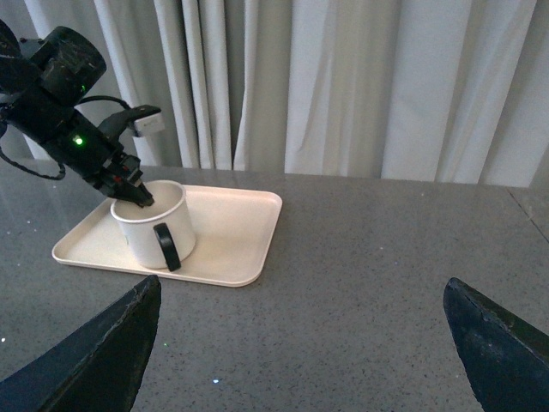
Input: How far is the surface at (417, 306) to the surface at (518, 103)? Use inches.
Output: 15.4in
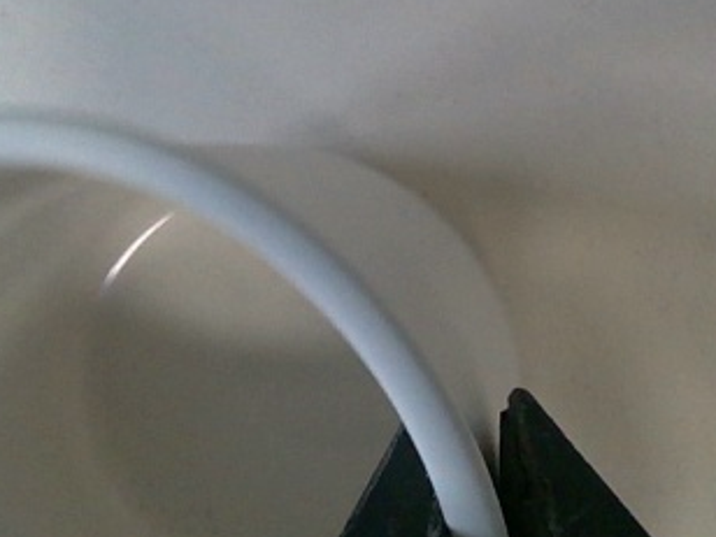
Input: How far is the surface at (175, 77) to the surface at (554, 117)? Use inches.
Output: 2.8in
